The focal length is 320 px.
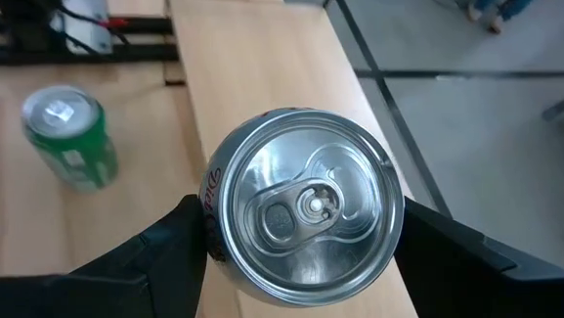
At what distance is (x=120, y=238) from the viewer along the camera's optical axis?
0.350m

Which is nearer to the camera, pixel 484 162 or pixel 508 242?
pixel 508 242

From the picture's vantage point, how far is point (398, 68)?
6.803 ft

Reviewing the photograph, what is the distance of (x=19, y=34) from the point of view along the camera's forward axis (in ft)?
1.219

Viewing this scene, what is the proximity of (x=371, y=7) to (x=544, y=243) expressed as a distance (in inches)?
72.92

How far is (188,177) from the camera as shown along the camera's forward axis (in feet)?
1.335

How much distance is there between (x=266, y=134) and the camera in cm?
9.0

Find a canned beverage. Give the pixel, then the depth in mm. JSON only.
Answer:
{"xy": [303, 204], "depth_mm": 89}

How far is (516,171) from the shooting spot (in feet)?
6.470

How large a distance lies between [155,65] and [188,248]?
45.3 centimetres

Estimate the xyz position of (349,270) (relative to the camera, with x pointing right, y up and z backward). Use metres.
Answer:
(0.019, -0.031, -0.088)

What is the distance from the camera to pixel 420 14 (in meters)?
2.487

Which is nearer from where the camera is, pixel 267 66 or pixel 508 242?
pixel 267 66

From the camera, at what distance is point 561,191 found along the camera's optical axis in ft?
6.620

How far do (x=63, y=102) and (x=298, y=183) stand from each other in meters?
0.274

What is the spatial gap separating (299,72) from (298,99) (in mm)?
37

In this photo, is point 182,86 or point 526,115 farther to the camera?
point 526,115

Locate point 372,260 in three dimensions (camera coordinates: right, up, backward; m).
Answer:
(0.025, -0.029, -0.089)
